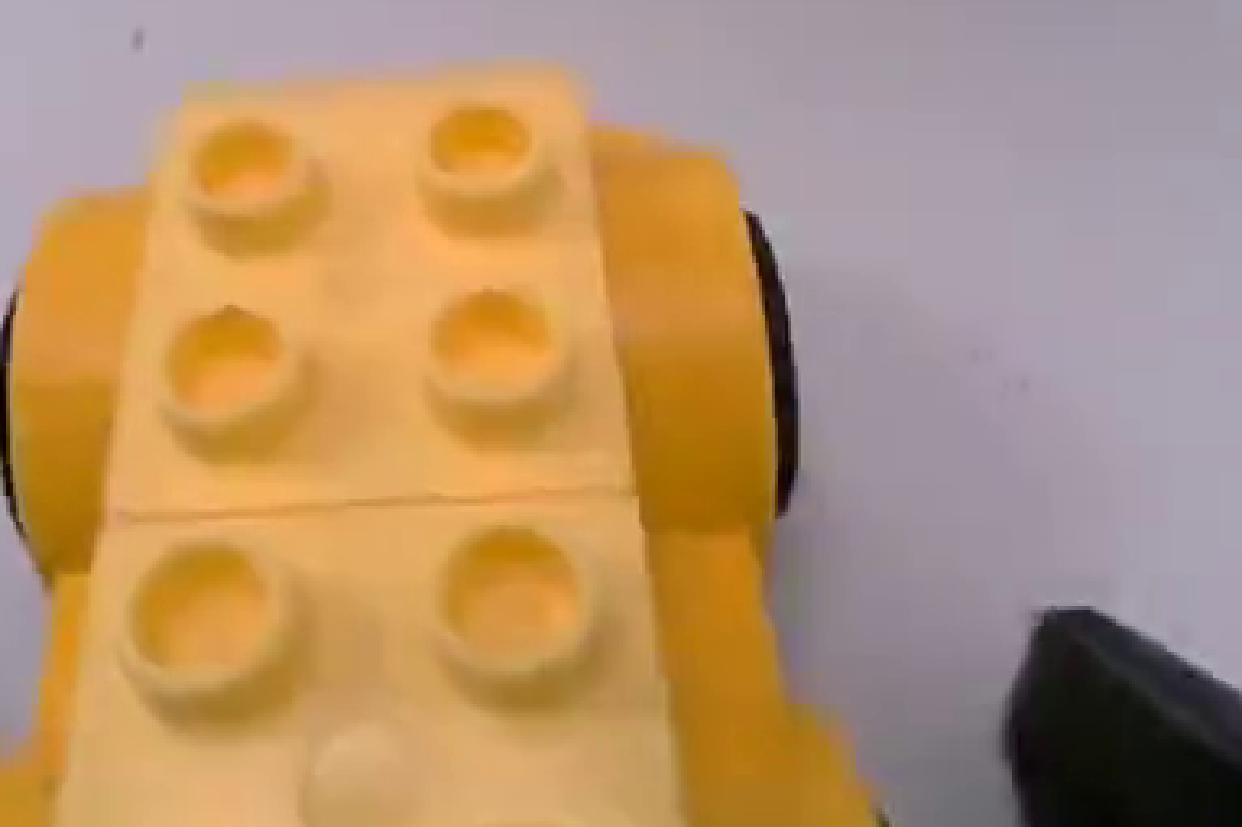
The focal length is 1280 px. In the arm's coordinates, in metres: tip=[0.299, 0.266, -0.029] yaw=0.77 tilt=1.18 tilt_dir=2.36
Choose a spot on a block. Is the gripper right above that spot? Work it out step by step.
Block: at (371, 754)
Spot straight below the gripper: (454, 691)
Gap right in the image: about -0.002 m
Gap up in the image: about -0.015 m
Image right, in the arm's axes = (cos(yaw), sin(yaw)) = (cos(0.77), sin(0.77)) = (0.718, 0.696)
Image up, in the arm's axes = (-sin(yaw), cos(yaw)) = (-0.696, 0.718)
Move = gap right * image right + gap up * image up = -0.002 * (0.718, 0.696) + (-0.015) * (-0.696, 0.718) = (0.009, -0.012) m
Target = tip + move = (0.299, 0.266) + (0.009, -0.012) = (0.308, 0.254) m
Length of the move = sqrt(0.009^2 + (-0.012)^2) = 0.015 m
Lined up (within 0.02 m)? 0.015 < 0.02, so yes
